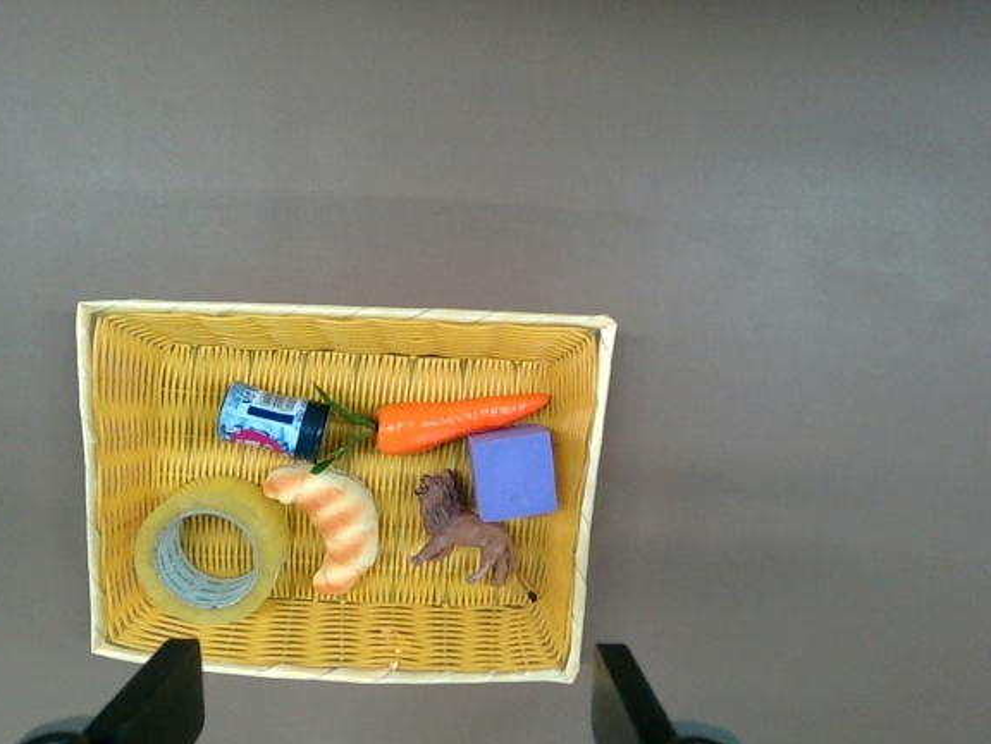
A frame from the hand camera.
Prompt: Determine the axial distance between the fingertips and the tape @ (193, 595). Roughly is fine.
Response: 37 cm more.

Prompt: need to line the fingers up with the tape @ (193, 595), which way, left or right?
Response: Left, no doubt.

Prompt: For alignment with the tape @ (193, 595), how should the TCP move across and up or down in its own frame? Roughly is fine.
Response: You'd move 19 cm to the left and 13 cm down.

